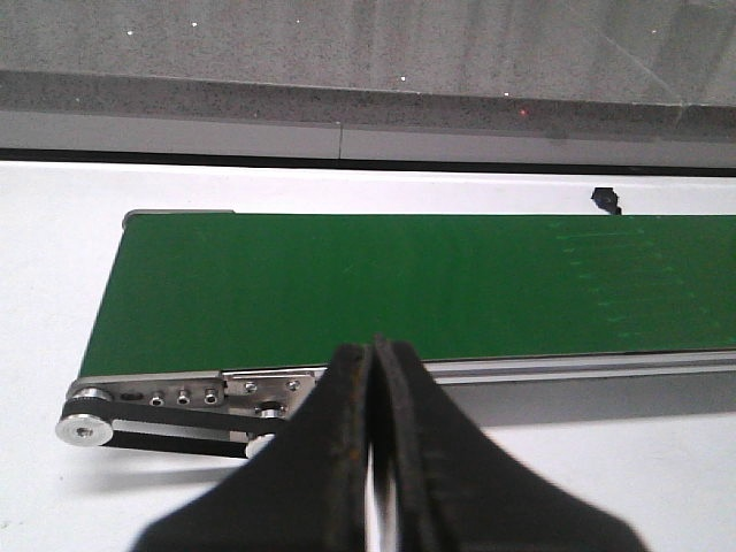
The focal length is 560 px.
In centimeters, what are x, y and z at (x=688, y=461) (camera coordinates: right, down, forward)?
(21.4, 14.2, 38.1)

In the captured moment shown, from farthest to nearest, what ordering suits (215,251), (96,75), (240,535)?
1. (96,75)
2. (215,251)
3. (240,535)

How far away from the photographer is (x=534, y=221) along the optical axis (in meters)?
0.465

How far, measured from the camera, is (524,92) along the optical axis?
601mm

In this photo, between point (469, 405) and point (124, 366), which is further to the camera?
point (469, 405)

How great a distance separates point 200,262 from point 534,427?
0.256 meters

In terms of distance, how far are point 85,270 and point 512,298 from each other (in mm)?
338

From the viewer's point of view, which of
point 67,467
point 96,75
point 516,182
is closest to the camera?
point 67,467

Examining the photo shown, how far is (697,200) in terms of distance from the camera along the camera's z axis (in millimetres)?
647

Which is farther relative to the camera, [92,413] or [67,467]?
[67,467]

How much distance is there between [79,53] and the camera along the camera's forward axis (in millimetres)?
562

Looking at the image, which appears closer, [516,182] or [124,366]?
[124,366]

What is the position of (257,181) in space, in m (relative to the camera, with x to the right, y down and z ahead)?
(-0.118, -0.073, 0.594)

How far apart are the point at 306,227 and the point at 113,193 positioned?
0.238 m

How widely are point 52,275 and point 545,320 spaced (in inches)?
14.99

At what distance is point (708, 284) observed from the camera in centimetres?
42.2

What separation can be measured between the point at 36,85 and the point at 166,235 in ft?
0.839

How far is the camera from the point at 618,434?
393 mm

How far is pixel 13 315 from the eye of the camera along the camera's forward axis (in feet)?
1.378

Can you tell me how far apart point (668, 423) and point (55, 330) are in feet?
1.463

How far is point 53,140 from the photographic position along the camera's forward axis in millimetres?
577

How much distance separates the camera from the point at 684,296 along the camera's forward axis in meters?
0.409

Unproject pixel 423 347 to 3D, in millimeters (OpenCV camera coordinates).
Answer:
(34, 60, 348)
